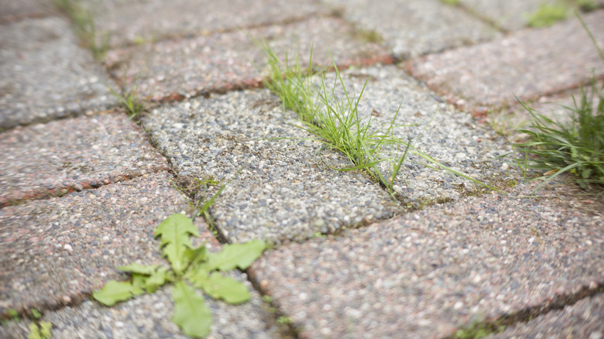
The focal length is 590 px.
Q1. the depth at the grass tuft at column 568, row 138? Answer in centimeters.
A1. 32.3

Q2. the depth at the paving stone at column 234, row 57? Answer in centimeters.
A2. 41.2

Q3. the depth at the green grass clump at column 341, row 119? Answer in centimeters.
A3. 32.5

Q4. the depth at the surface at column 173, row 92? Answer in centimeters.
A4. 37.5

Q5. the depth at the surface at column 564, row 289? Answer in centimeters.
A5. 26.3

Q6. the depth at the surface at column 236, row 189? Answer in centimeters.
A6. 30.5

